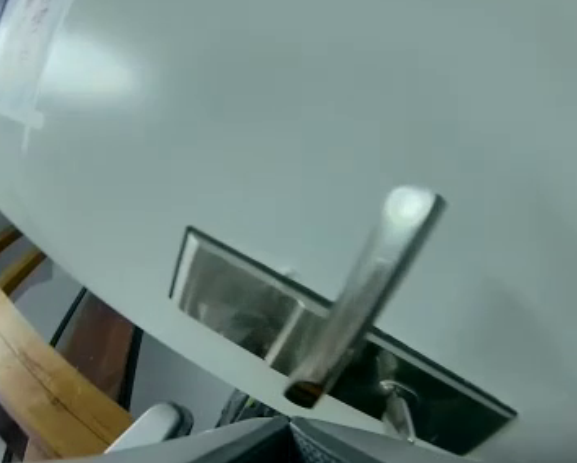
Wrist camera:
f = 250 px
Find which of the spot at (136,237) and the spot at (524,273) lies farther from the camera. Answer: spot at (136,237)
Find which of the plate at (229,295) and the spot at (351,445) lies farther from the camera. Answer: plate at (229,295)
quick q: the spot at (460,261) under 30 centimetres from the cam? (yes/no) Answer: Yes
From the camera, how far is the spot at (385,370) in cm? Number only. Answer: 16.0
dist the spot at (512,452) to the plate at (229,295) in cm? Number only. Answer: 34.5
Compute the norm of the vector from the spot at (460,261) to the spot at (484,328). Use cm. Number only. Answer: 5.9
